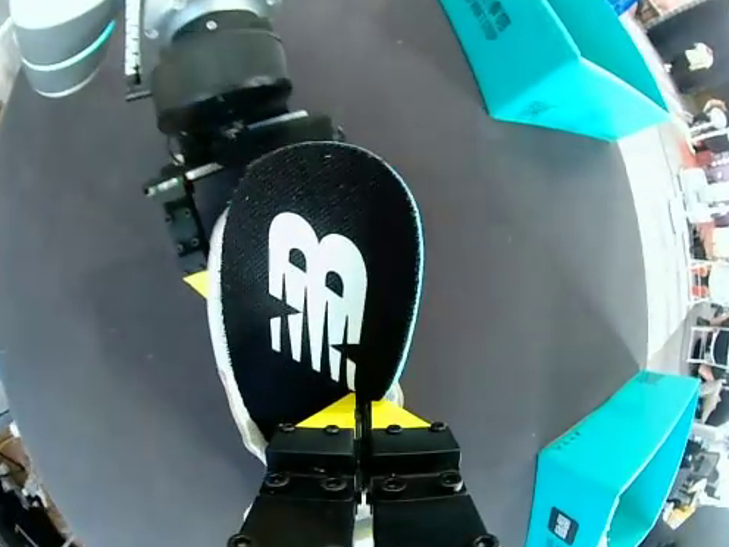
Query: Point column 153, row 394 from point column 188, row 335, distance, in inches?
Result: Roughly 2.7 inches in a straight line.
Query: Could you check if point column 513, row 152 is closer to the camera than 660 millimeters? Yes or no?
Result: Yes
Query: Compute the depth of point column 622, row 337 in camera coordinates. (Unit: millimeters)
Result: Approximately 356 millimeters.
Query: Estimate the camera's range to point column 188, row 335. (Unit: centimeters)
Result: Its depth is about 22.0 centimeters.
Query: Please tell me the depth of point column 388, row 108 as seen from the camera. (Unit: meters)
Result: Roughly 0.271 meters from the viewpoint.
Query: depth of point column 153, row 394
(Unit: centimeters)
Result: Somewhere near 20.8 centimeters.
